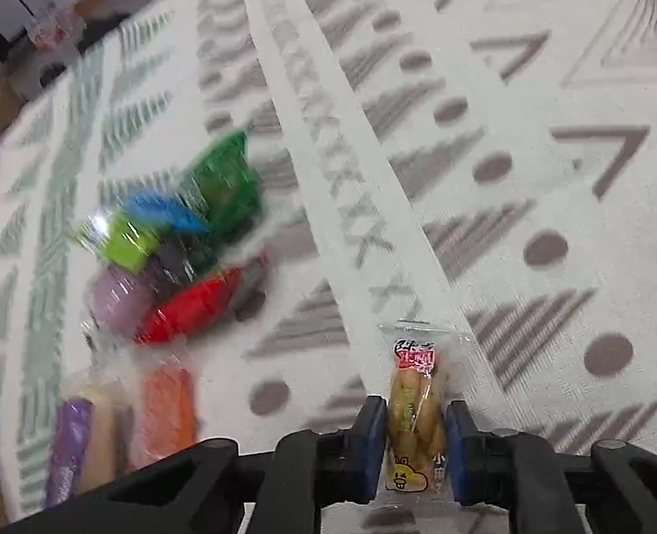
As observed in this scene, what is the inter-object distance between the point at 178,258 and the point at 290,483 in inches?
6.07

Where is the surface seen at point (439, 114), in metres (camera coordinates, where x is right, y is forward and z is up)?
(0.053, 0.231, 0.075)

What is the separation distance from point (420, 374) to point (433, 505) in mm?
51

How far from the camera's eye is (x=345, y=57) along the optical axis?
0.929 ft

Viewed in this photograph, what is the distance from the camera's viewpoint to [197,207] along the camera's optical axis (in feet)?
0.753

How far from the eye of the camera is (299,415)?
18.7 centimetres

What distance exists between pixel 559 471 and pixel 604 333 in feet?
0.310

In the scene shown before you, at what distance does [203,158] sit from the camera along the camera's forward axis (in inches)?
9.73

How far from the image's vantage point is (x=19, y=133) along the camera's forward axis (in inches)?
20.15

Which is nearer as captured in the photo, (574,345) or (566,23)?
(574,345)

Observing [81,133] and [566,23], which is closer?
[566,23]

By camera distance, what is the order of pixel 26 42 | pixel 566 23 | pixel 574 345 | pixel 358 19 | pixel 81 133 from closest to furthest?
pixel 574 345 → pixel 566 23 → pixel 358 19 → pixel 81 133 → pixel 26 42

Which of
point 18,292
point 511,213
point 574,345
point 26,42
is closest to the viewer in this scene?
point 574,345

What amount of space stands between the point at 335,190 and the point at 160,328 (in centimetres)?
10.5

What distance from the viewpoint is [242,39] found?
345mm

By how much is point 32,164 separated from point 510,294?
48.2cm

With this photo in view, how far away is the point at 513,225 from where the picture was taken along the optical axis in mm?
185

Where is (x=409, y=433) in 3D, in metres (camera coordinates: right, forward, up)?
(0.022, 0.132, -0.047)

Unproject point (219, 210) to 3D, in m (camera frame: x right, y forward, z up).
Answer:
(-0.053, 0.233, 0.027)

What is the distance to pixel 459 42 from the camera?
248 millimetres

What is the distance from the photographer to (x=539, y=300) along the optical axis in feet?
0.544

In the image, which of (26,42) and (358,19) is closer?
(358,19)

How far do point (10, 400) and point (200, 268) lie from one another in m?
0.191
